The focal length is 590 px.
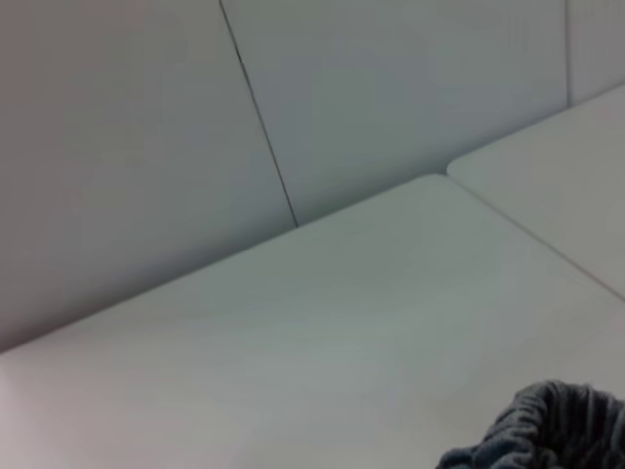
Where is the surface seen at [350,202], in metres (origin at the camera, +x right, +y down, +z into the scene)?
(0.040, -0.043, 0.760)

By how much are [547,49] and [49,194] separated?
1.972ft

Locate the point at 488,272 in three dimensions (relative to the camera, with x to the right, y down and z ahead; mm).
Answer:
(165, 35, 577)

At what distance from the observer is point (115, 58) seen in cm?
58.6

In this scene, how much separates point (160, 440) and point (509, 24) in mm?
580

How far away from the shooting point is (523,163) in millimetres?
711

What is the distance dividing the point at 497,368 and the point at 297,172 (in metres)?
0.34

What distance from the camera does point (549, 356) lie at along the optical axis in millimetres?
480

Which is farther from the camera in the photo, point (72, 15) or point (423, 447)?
point (72, 15)

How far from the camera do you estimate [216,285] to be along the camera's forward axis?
2.207ft

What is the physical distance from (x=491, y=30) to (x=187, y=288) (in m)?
0.46

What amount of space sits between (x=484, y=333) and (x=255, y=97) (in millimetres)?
346

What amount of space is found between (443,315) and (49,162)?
430 millimetres

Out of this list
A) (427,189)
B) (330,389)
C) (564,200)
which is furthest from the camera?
(427,189)

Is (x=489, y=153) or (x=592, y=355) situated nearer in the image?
(x=592, y=355)

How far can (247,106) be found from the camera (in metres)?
0.65

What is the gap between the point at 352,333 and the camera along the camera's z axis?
0.56 m

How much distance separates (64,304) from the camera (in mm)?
712

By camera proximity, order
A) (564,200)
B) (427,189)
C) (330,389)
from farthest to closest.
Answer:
(427,189) > (564,200) > (330,389)

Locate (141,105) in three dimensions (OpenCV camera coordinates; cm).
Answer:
(-18.4, -13.6, 61.9)

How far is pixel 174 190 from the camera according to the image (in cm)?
68.2

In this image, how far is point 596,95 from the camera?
0.79 meters

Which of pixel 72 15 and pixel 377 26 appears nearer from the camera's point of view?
pixel 72 15
